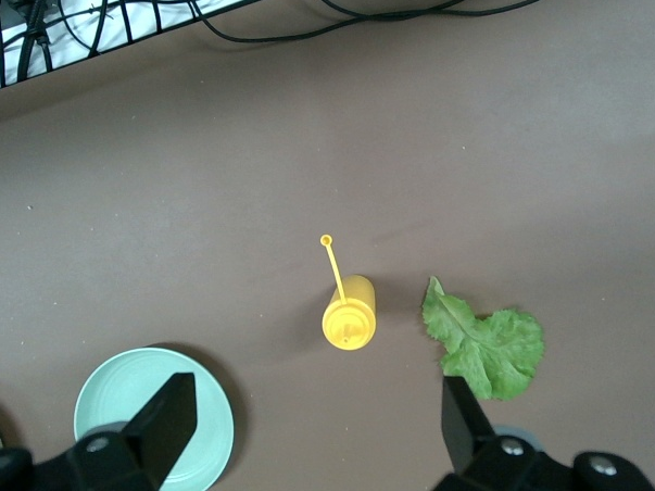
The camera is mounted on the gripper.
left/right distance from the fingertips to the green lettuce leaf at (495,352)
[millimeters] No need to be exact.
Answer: Around 184mm right.
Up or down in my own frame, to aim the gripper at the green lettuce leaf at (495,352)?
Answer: It's down in the gripper's frame.
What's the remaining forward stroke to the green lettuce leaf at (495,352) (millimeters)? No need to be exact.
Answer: Around 315mm forward.
